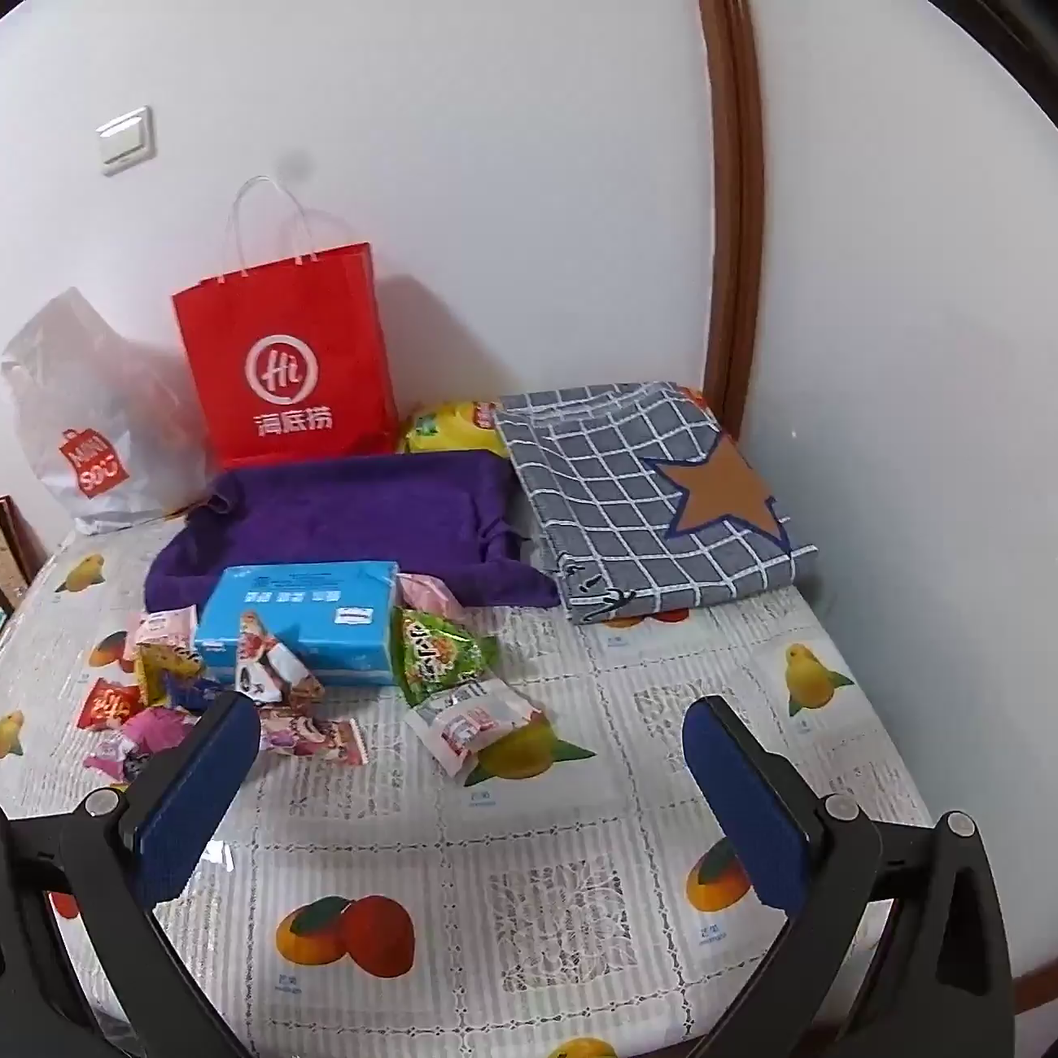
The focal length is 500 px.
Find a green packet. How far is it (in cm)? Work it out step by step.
Pixel: (436, 655)
Edge pixels: (395, 657), (495, 657)
Apparent span = 495 − 395 = 100 px
True span ≈ 7.1 cm
Distance from the camera = focal length × true span ÷ apparent span = 500 × 7.1 ÷ 100 = 35.5 cm
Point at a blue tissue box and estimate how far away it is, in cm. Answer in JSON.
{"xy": [328, 611], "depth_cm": 34.8}
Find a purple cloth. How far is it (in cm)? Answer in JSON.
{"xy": [427, 512], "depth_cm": 53.3}
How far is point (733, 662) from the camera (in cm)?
35.7
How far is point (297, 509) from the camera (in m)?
0.556
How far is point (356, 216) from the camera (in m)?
0.506
